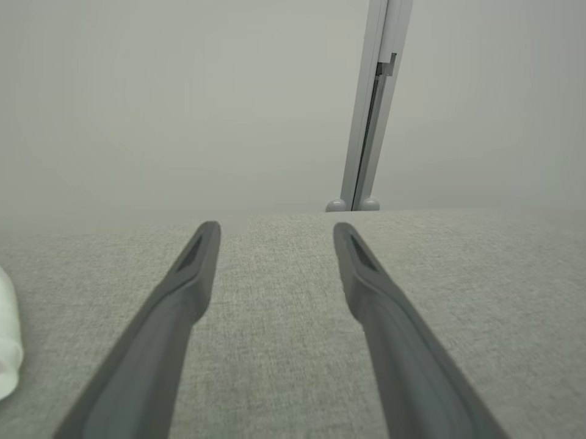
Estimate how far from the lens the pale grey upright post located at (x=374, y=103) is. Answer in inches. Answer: About 21 in.
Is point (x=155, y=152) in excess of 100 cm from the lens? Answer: No.
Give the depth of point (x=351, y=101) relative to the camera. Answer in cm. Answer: About 50 cm.
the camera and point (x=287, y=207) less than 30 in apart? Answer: Yes.
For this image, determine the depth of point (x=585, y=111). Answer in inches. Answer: About 23 in.
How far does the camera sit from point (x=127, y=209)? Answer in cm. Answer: About 52 cm.
